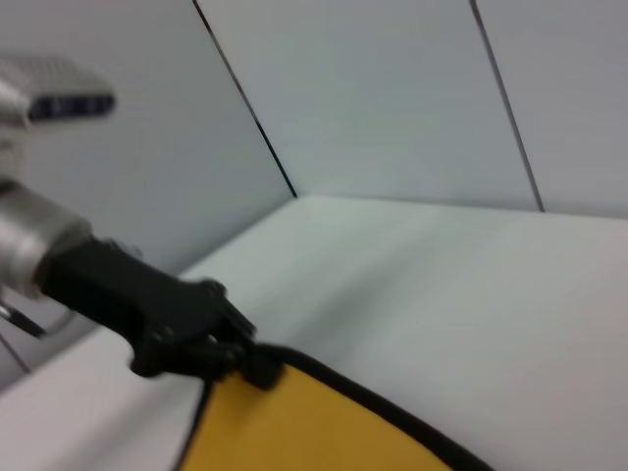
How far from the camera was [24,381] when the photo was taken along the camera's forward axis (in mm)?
670

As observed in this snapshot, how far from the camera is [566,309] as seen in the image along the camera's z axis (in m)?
0.391

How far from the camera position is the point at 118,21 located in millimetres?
741

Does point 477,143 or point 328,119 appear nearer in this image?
point 477,143

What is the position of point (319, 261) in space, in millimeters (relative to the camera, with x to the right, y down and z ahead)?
(-1, 26, 623)

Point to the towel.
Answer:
(325, 432)

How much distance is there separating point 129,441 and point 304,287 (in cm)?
20.7

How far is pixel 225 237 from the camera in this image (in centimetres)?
86.8

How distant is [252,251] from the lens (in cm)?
72.4

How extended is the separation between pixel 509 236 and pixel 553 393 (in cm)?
19.7

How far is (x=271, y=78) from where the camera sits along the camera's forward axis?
2.403ft

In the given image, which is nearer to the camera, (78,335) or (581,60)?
(581,60)

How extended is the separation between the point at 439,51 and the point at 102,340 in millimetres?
474

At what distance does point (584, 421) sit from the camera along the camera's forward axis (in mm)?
307

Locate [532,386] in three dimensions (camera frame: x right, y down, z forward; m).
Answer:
(0.121, 0.086, 0.344)

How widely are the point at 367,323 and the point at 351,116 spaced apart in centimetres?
27.1

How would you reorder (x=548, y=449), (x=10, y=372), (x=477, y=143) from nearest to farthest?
1. (x=548, y=449)
2. (x=477, y=143)
3. (x=10, y=372)

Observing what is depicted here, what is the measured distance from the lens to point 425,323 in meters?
0.444
